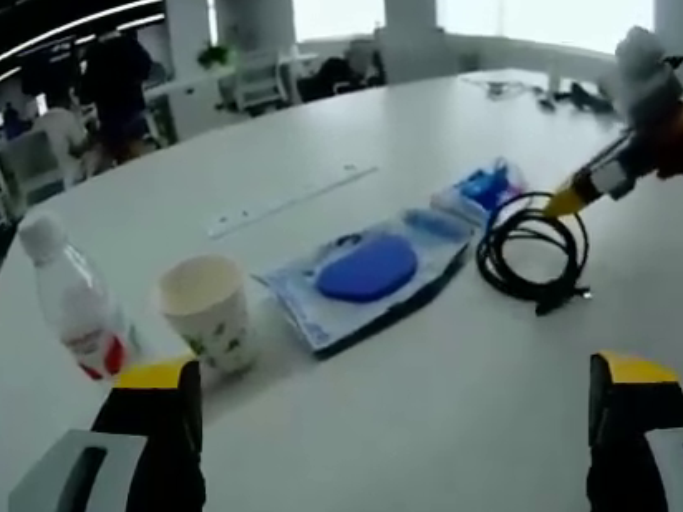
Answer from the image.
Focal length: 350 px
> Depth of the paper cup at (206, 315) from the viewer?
roughly 22.9 cm
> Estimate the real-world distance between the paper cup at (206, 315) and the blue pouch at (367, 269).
roughly 17.2 cm
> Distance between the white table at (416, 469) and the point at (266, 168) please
roughly 56.6 cm
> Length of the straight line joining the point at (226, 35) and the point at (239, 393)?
roughly 605.5 cm
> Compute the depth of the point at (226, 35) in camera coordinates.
roughly 472.9 cm
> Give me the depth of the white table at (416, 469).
roughly 19.6 cm
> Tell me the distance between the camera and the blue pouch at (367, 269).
roughly 34.9 cm
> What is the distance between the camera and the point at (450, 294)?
roughly 32.3 cm
